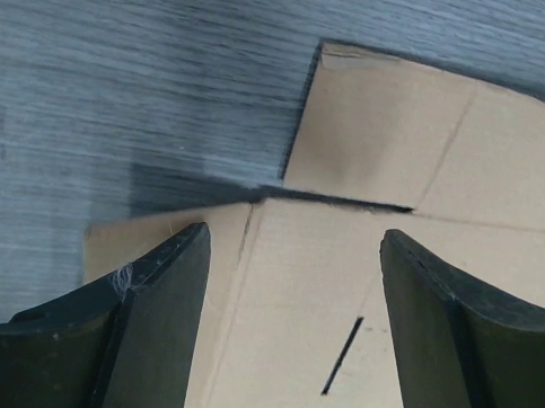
Question: How far does the hand need to go straight ahead to be even with the cardboard near x=530, y=194? Report lengths in cm. Number only.
Answer: 3.8

Question: Does the hand's line of travel pass the cardboard near x=530, y=194 at a distance of 4.5 centimeters or less?
Answer: No

Question: From the camera, how far is the slit? Report lengths in cm. Number only.
Answer: 21.0

Question: Left or right: where is the slit relative to the jaws?
Answer: right

